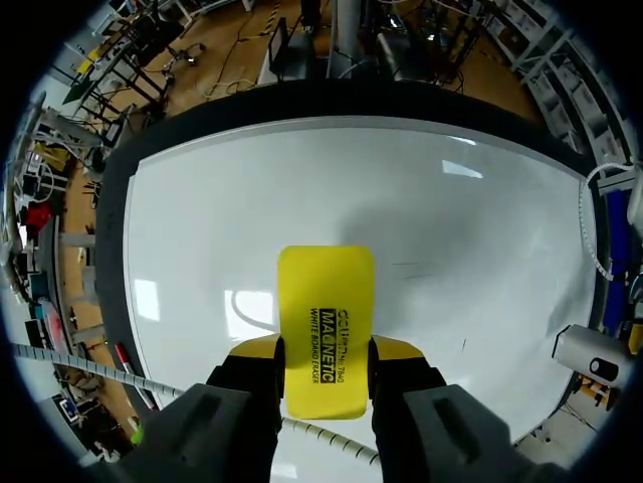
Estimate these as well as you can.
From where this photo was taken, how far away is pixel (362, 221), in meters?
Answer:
0.187 m or so.
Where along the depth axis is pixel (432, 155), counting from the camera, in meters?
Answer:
Around 0.183 m.
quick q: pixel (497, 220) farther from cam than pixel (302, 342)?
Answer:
Yep.
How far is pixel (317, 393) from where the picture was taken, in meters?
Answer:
It's about 0.089 m away.
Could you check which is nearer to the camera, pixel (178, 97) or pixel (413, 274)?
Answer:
It's pixel (413, 274).
